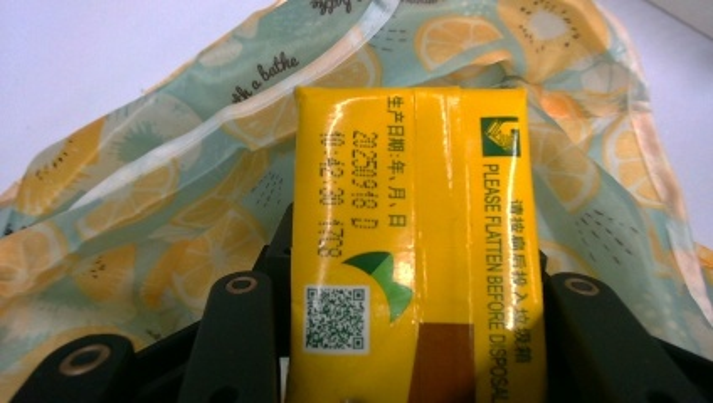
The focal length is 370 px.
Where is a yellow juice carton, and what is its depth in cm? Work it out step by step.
Pixel: (419, 326)
Edges: (293, 245), (537, 245)
Size in pixels = 537 − 293 = 244 px
Actual size ≈ 4.7 cm
Depth = focal length × actual size ÷ size in pixels = 370 × 4.7 ÷ 244 = 7.1 cm
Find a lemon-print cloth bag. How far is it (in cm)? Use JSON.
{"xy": [142, 209], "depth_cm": 10.6}
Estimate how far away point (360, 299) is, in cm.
6.8
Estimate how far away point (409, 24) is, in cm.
11.9
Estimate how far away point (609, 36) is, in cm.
13.7
